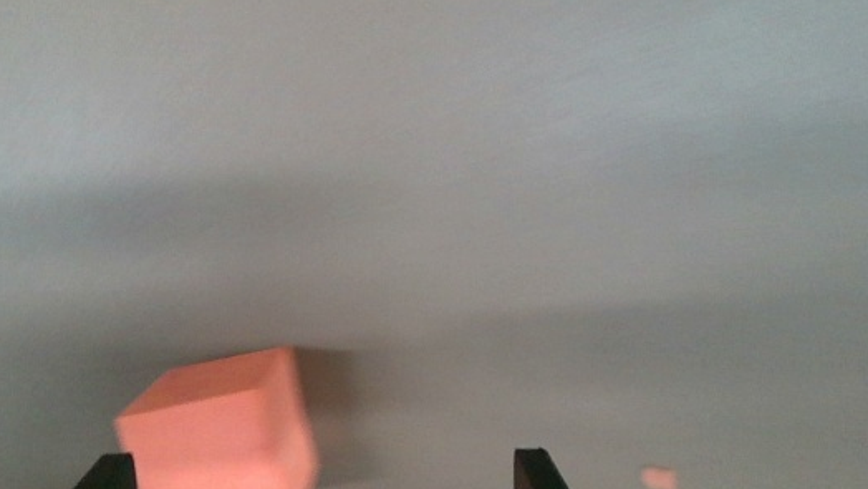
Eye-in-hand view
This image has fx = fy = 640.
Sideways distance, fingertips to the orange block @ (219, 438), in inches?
Roughly 1.6 in to the left for the orange block @ (219, 438).
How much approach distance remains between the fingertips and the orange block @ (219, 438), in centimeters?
Around 5.7 cm forward.
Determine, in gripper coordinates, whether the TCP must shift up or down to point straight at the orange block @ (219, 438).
In the gripper's own frame, pointing straight at the orange block @ (219, 438) requires the gripper to move down.
